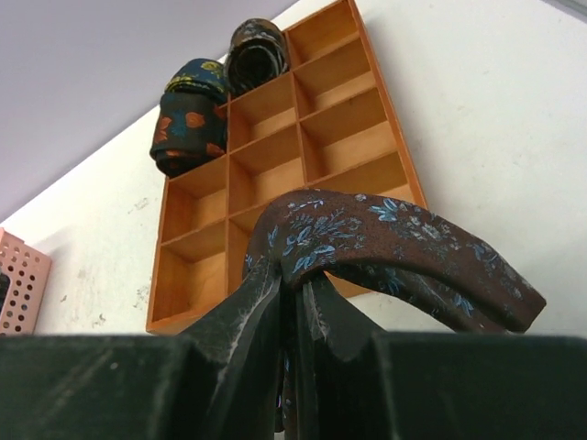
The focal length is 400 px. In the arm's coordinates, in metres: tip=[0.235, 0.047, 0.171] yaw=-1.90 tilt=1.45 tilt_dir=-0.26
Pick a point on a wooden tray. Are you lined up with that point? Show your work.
Wooden tray: pixel (315, 137)
Going straight down, the gripper lands at: (287, 268)
Error right in the image ≈ -0.055 m, after correcting for the viewing angle (in raw pixels, the point is right of the landing spot)
Error up in the image ≈ 0.222 m
Image right, in the arm's axes = (cos(yaw), sin(yaw)) = (cos(-1.90), sin(-1.90)) = (-0.323, -0.946)
Image up, in the arm's axes = (-sin(yaw), cos(yaw)) = (0.946, -0.323)
Move = error right × image right + error up × image up = -0.055 × (-0.323, -0.946) + 0.222 × (0.946, -0.323) = (0.228, -0.020) m
Target = tip + move = (0.235, 0.047) + (0.228, -0.020) = (0.463, 0.027) m
Distance to move = √(0.228² + (-0.020)²) = 0.229 m
Lined up (within 0.02 m)? 0.229 ≥ 0.02, so no
